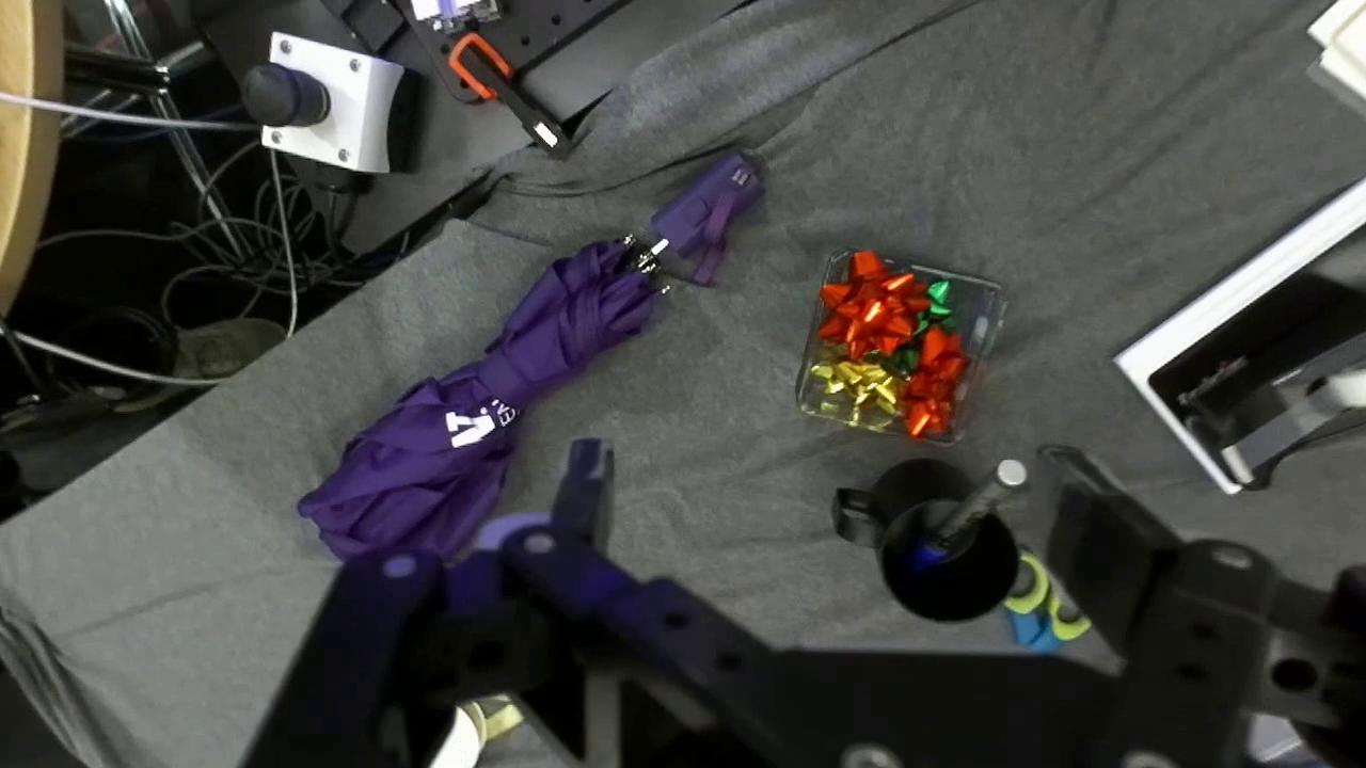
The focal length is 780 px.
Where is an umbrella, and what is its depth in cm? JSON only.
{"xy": [410, 492], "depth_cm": 55.5}
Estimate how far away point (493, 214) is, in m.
0.563
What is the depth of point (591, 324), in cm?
51.4
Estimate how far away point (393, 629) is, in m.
0.093
